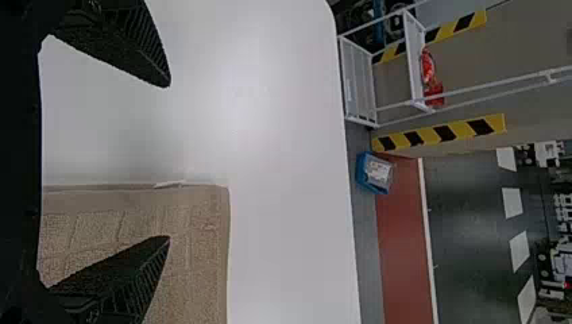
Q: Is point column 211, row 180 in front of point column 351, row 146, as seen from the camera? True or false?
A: True
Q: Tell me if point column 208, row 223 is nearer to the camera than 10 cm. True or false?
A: False
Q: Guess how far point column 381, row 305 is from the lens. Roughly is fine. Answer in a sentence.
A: It's roughly 196 cm from the lens.
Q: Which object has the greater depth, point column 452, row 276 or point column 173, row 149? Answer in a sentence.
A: It's point column 452, row 276.
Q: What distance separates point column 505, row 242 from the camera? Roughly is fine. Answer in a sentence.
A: It's 486 cm away.
